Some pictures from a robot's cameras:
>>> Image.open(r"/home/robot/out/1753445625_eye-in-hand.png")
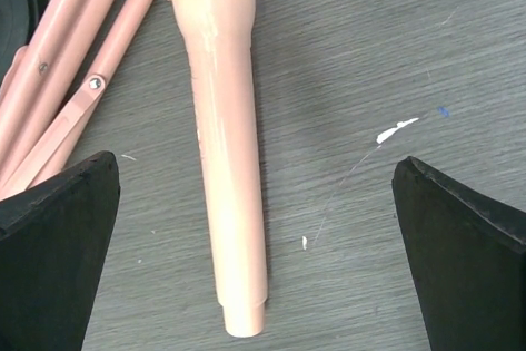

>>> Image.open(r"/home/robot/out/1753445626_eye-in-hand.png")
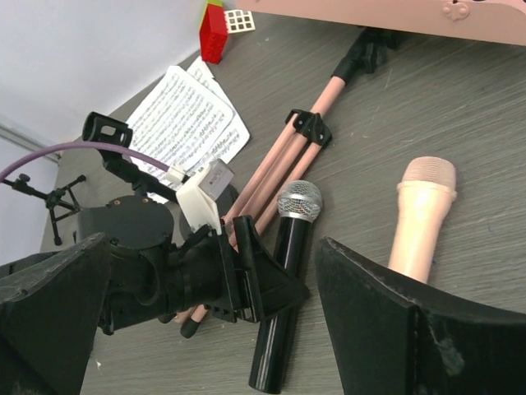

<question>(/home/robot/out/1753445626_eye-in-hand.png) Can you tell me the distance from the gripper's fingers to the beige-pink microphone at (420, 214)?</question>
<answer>About 0.253 metres.</answer>
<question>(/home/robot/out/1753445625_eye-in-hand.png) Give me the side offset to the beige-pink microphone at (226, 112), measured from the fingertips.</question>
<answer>Left: 0.017 metres.</answer>
